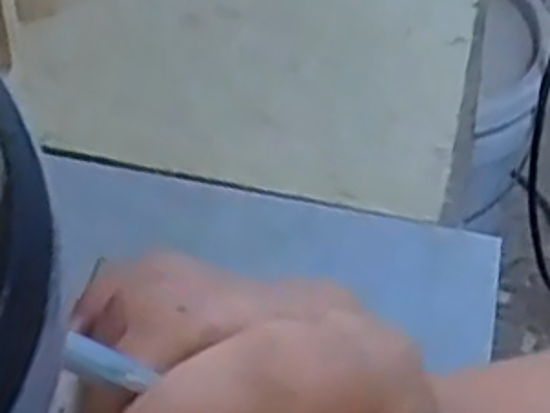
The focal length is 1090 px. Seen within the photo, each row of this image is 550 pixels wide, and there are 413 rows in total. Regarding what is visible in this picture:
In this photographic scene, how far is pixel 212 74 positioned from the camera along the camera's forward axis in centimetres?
55.5

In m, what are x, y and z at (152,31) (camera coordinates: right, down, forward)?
(-0.064, -0.092, 0.569)

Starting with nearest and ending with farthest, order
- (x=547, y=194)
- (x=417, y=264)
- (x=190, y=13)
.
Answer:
(x=417, y=264), (x=190, y=13), (x=547, y=194)

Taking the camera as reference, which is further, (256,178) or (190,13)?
(190,13)

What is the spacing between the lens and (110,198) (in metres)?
0.497

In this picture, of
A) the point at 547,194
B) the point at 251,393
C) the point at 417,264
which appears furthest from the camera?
the point at 547,194

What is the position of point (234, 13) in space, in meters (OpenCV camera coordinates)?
(-0.022, -0.104, 0.583)

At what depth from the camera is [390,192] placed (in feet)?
1.669

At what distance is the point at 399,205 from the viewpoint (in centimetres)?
50.5

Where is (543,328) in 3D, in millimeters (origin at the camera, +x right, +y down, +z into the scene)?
(320, 144, 1296)

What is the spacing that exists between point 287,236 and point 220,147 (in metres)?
0.062

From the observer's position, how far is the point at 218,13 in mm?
582

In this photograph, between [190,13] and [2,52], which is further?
[190,13]

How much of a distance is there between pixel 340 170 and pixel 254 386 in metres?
0.315

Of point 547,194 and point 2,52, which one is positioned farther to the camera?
point 547,194

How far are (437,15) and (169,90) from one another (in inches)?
6.29

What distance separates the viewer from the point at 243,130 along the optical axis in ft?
1.746

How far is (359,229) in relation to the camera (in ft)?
1.637

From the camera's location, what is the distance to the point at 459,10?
1.978 feet

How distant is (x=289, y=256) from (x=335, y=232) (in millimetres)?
25

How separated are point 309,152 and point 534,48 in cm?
66.9

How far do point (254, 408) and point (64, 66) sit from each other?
14.84 inches

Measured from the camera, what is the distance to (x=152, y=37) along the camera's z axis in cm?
56.7
